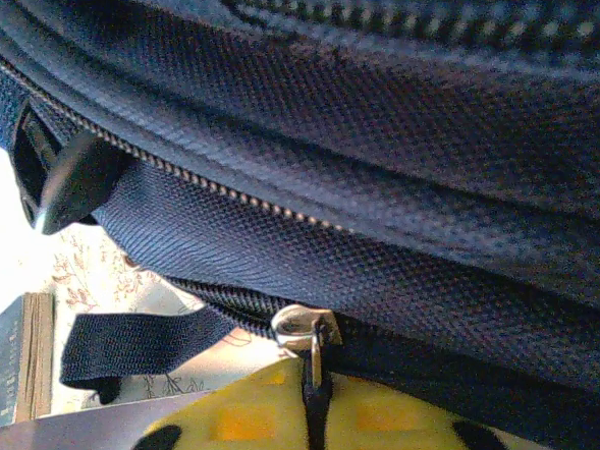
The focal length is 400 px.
Input: If I'm looking through this camera, how far away is the point at (x=320, y=353) (cm)?
Output: 8 centimeters.
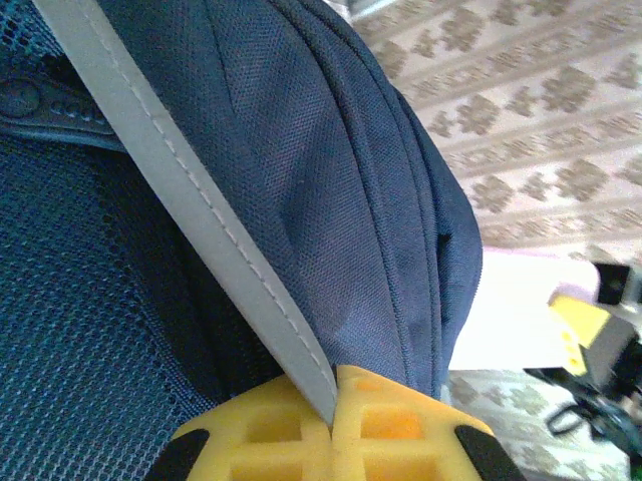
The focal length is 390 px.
Input: If I'm looking through this camera, how far away is the point at (x=453, y=135) (cm)?
Output: 70 centimeters.
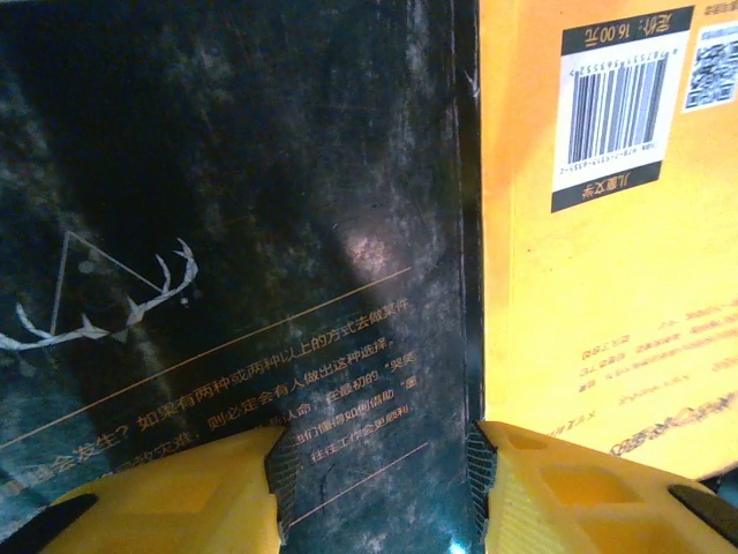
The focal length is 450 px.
Input: If I'm looking through this camera, how far away is the point at (x=375, y=82) (cm)?
Output: 7 centimeters.
